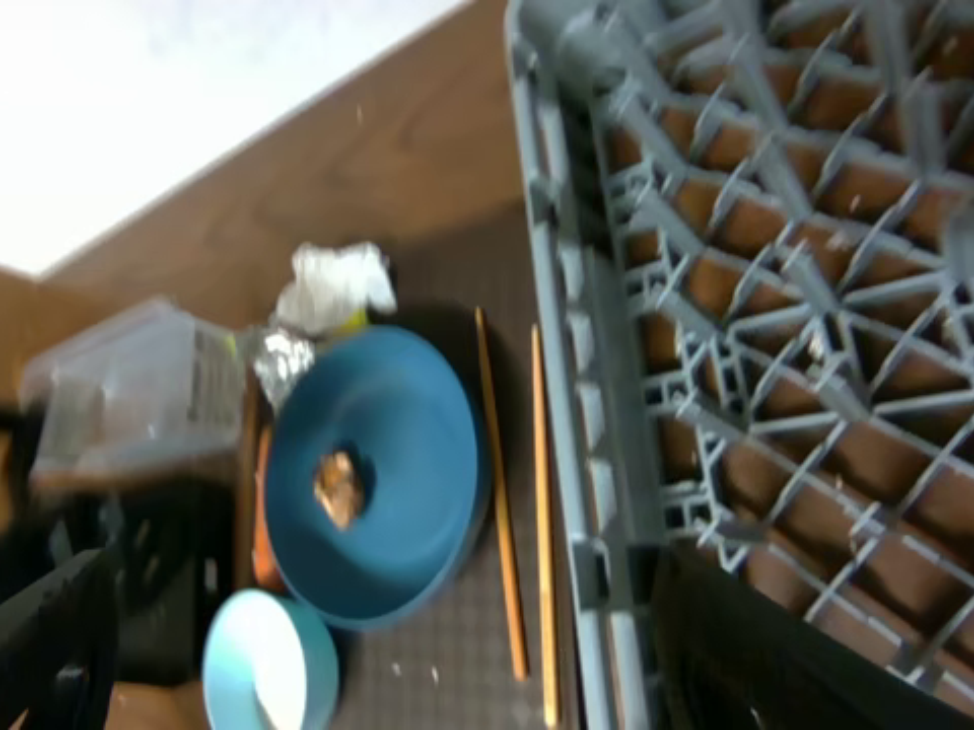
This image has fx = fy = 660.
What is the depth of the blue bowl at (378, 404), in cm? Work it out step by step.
Actual size ~ 19.1 cm
Opposite edges: (280, 573), (464, 389)
Size in pixels = sqrt((464 - 280)**2 + (573 - 389)**2) = 260 px
Distance from the camera = focal length * actual size / size in pixels = 660 * 19.1 / 260 = 48.5 cm
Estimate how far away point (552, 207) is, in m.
0.355
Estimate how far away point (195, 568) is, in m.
0.568
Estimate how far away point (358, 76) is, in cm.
63.7
